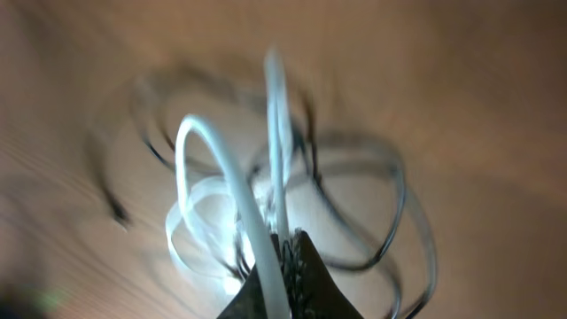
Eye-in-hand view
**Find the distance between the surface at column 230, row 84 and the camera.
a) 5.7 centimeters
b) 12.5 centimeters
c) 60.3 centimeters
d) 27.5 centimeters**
d) 27.5 centimeters

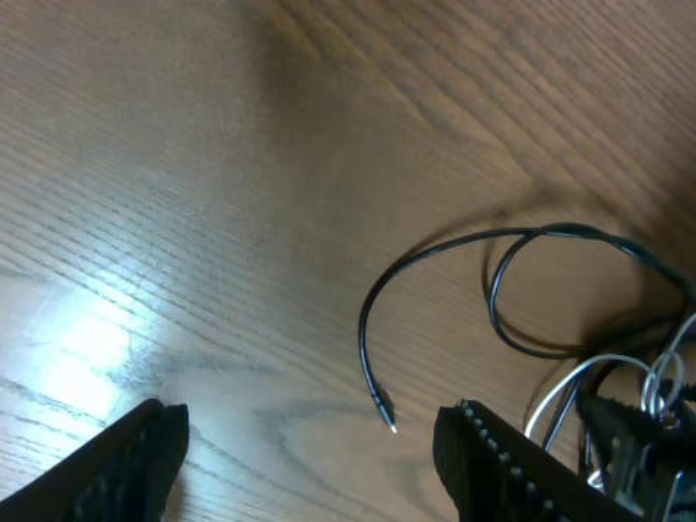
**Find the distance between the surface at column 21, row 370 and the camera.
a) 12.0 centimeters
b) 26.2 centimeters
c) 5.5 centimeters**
b) 26.2 centimeters

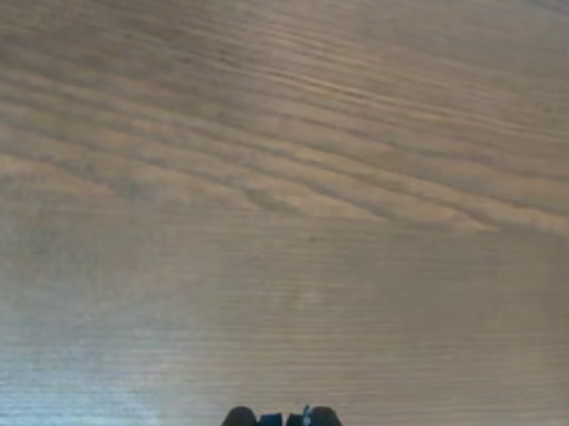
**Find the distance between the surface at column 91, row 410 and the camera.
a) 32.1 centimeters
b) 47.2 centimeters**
a) 32.1 centimeters

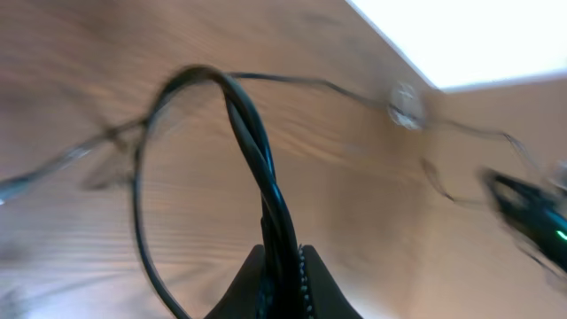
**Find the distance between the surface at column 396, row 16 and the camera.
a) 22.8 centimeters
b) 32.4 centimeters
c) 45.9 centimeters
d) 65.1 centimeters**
d) 65.1 centimeters

